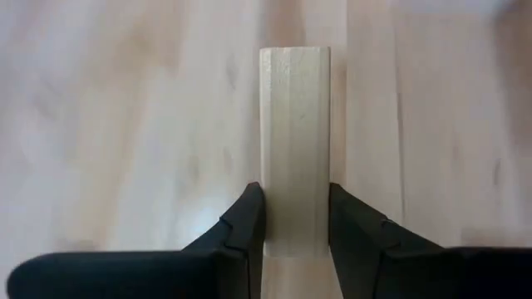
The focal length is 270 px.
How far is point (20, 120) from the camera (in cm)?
21.9
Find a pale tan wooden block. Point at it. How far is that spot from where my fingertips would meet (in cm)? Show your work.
Where the fingertips would meet: pixel (293, 199), depth ≈ 11.0 cm
Pale tan wooden block: pixel (294, 66), depth ≈ 9.3 cm
Forward = object depth - fingertip depth = 9.3 - 11.0 = -1.7 cm
Right of the fingertips ≈ -0.1 cm
Down from the fingertips ≈ -4.8 cm
Distance = sqrt(forward^2 + right^2 + down^2) = sqrt((-1.7)^2 + (-0.1)^2 + (-4.8)^2) = 5.1 cm
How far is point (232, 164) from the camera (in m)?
0.212
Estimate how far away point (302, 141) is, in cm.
9.6
